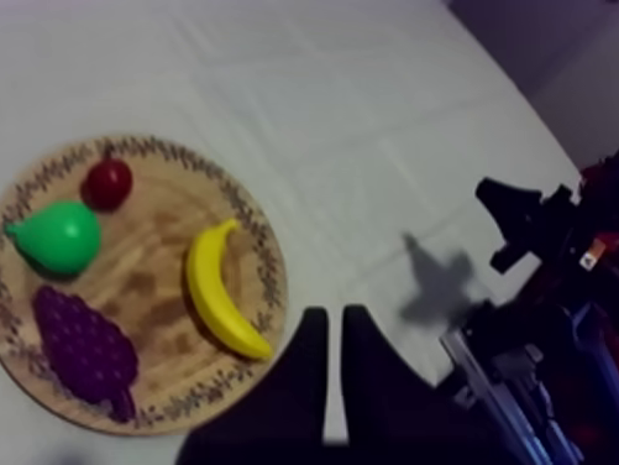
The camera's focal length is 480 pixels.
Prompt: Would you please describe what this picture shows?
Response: A round wooden plate with a patterned rim holds a yellow banana, a green pear-shaped fruit, a small red fruit and a bunch of purple grapes on a white surface, with dark gripper fingers at the bottom and a black robotic device on the right.

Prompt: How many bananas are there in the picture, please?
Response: One

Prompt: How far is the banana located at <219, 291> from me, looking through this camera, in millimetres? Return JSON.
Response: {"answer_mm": 459}

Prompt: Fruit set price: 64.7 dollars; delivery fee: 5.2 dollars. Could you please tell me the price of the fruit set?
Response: 64.7 dollars

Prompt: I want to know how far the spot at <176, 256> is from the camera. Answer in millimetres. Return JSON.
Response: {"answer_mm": 494}

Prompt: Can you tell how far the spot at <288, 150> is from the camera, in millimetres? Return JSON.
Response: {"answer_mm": 667}

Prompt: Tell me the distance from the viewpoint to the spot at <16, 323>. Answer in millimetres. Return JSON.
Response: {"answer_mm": 382}

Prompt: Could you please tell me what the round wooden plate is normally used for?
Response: Holding or serving food

